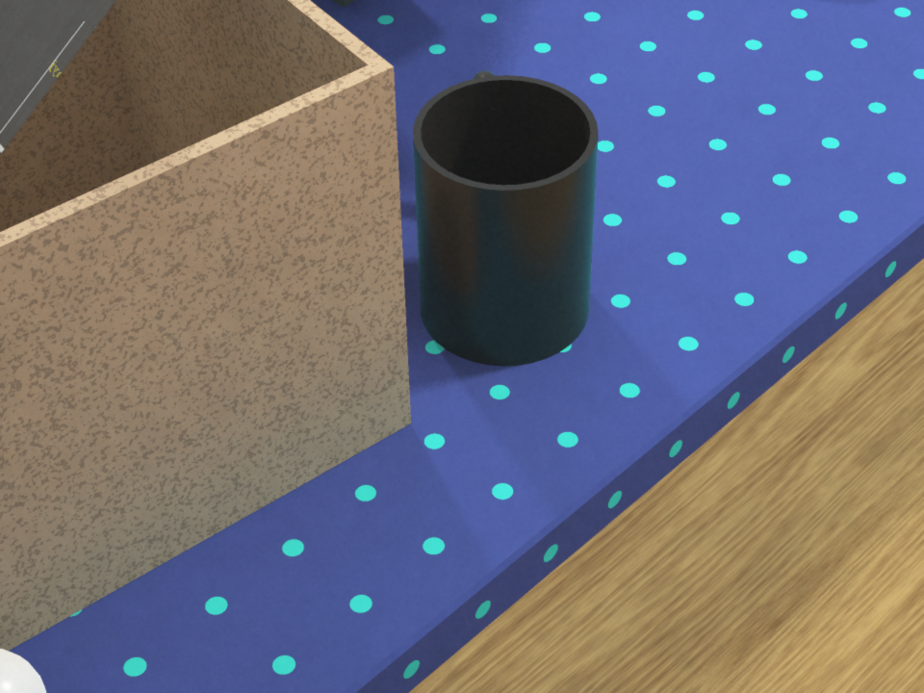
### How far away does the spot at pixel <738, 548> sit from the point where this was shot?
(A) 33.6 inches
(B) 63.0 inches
(B)

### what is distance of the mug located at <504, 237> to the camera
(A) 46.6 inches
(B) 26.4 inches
(B)

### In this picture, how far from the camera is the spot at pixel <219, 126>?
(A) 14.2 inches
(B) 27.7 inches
(B)

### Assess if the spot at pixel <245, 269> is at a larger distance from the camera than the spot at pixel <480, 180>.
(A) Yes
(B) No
(B)

